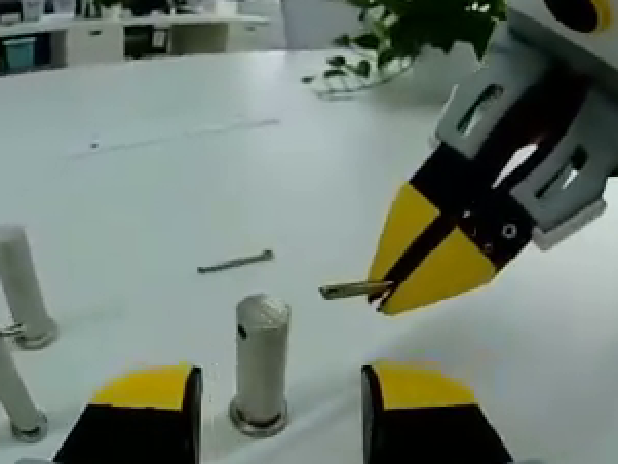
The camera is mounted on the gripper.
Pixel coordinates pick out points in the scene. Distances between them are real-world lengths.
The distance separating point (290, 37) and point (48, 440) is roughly 137.9 centimetres.
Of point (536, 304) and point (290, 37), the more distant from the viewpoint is point (290, 37).
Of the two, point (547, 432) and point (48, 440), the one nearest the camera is point (48, 440).
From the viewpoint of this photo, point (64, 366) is 18.5 centimetres away.
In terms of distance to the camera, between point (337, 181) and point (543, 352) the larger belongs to point (337, 181).
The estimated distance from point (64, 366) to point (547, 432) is 24.0 centimetres.
